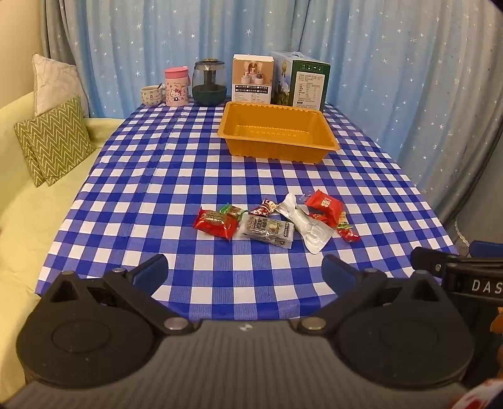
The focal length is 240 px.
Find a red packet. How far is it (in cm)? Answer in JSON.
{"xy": [215, 223], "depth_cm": 35.2}
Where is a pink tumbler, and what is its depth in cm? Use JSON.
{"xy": [177, 75], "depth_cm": 71.8}
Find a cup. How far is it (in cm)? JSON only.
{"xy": [152, 92], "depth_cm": 74.8}
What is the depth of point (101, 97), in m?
1.136
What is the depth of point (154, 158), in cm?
52.2
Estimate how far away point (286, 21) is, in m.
0.725
